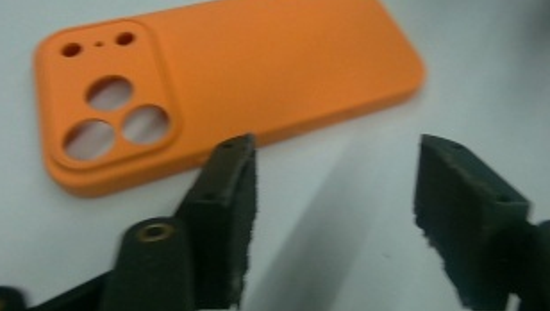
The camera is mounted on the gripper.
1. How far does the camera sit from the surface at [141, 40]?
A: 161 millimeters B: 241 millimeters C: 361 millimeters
A
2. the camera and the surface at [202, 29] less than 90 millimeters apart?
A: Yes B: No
B
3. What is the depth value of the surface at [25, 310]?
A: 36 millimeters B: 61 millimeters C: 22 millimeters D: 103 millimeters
B
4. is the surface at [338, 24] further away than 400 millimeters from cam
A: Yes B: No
B
